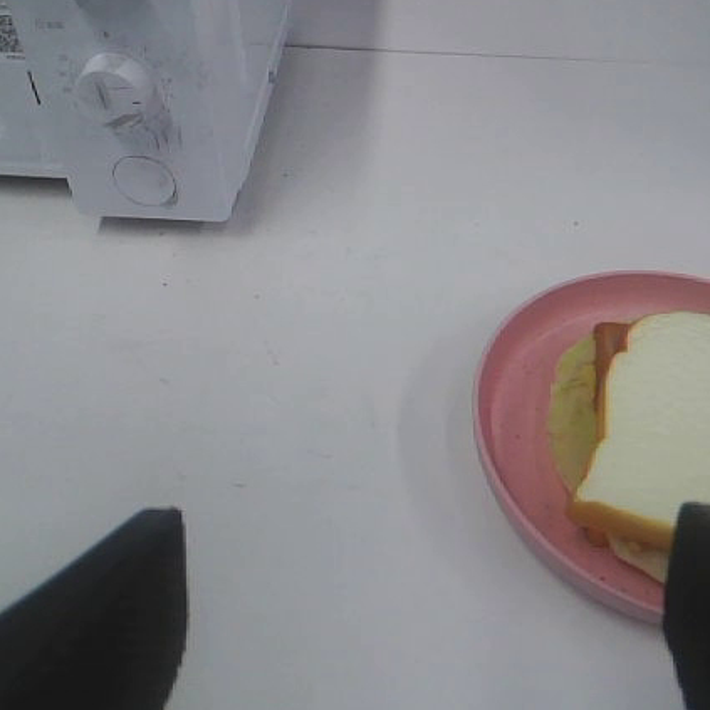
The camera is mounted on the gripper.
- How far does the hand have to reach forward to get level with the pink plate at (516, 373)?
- around 31.5 cm
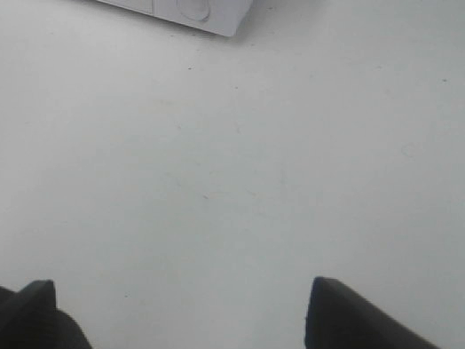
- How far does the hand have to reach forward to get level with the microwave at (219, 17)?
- around 38.7 cm
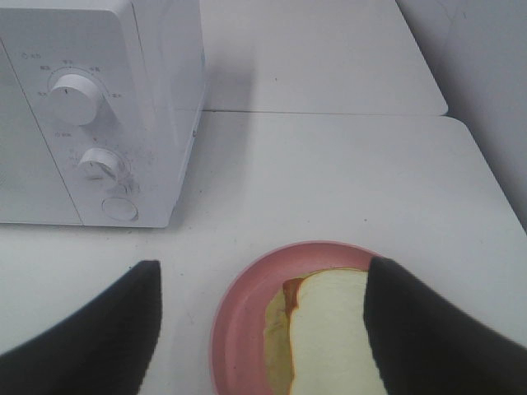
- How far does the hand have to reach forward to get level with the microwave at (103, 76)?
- around 23.0 cm
